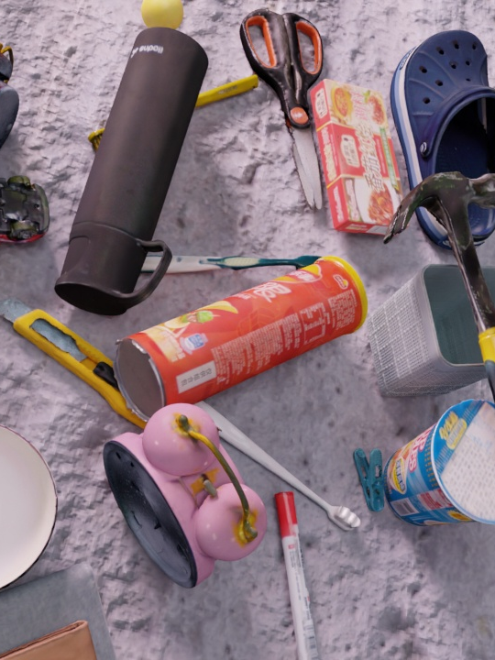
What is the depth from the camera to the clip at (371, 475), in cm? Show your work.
Edge pixels: (362, 449), (378, 511)
Physical size parallel to the image plane ≈ 5.5 cm
Size in the image = √((378 - 362)² + (511 - 449)²) = 64 px
Focal length ≈ 840 px
Distance from the camera = focal length × physical size / size in the image = 840 × 5.5 / 64 = 72.2 cm
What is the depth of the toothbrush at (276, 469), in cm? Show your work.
Edge pixels: (196, 404), (357, 526)
Physical size parallel to the image plane ≈ 16.6 cm
Size in the image = √((357 - 196)² + (526 - 404)²) = 202 px
Distance from the camera = focal length × physical size / size in the image = 840 × 16.6 / 202 = 69.0 cm
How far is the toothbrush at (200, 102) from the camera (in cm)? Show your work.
Edge pixels: (90, 142), (258, 77)
Physical size parallel to the image plane ≈ 16.7 cm
Size in the image = √((258 - 90)² + (142 - 77)²) = 180 px
Distance from the camera = focal length × physical size / size in the image = 840 × 16.7 / 180 = 77.9 cm
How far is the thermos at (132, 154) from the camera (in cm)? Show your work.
Edge pixels: (179, 30), (99, 313)
Physical size parallel to the image plane ≈ 24.3 cm
Size in the image = √((179 - 99)² + (313 - 30)²) = 294 px
Distance from the camera = focal length × physical size / size in the image = 840 × 24.3 / 294 = 69.4 cm
